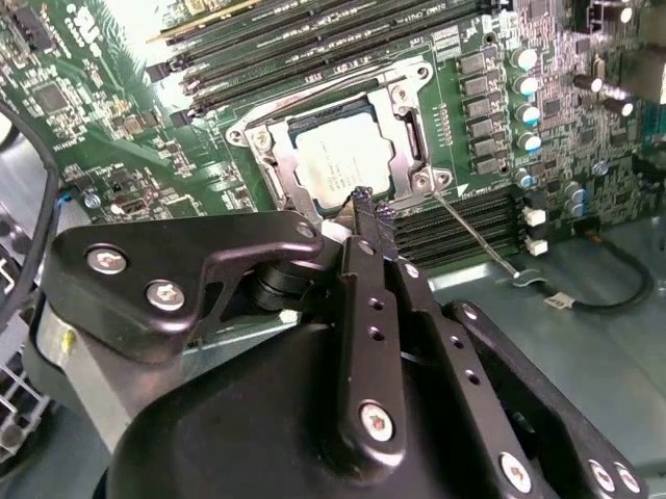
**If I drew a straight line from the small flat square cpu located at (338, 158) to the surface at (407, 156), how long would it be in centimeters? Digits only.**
3.4

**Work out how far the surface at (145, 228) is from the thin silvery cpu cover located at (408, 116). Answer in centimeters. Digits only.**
15.2

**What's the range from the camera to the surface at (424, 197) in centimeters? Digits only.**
22.3

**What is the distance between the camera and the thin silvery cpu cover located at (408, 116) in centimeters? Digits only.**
20.0

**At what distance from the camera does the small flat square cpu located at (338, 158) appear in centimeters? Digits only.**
20.3

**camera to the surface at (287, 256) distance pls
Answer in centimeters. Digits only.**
10.6

